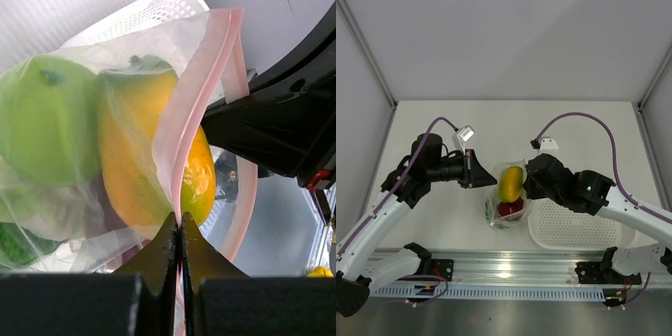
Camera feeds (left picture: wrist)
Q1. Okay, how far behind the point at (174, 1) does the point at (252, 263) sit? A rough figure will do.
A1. How much farther the point at (252, 263) is than the point at (174, 1) from the camera: 6 inches.

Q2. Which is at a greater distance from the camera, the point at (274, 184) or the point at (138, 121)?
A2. Of the point at (274, 184) and the point at (138, 121), the more remote from the camera is the point at (274, 184).

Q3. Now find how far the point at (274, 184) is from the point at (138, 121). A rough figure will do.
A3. The direct distance between the point at (138, 121) and the point at (274, 184) works out to 26 inches.

